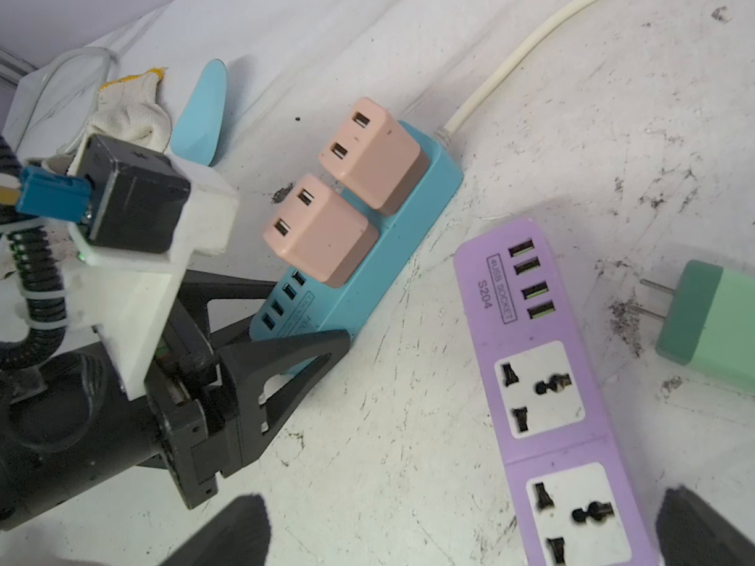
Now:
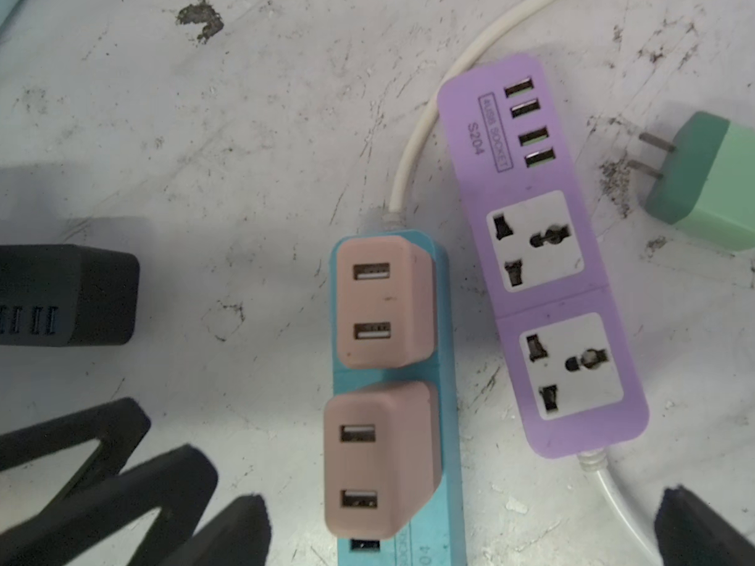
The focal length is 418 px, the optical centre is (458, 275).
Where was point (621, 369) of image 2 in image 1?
[627, 526]
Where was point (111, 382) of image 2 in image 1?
[202, 498]
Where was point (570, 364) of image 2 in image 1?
[576, 516]
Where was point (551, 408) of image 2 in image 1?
[559, 563]
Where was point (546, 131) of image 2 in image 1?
[545, 285]
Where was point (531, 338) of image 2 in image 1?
[537, 486]
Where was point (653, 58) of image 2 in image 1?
[654, 204]
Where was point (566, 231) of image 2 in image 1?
[567, 379]
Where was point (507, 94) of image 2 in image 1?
[511, 253]
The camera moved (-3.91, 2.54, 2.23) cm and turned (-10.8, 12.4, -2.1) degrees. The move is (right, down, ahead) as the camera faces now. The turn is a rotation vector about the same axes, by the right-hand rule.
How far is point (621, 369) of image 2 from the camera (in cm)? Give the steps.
Match in image 1: (627, 526)
Lens distortion: small, but non-square pixels can throw off triangulation
Depth ≈ 16.4 cm
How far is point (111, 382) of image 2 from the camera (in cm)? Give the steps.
Match in image 1: (202, 498)
Lens distortion: small, but non-square pixels can throw off triangulation
Depth ≈ 23.4 cm
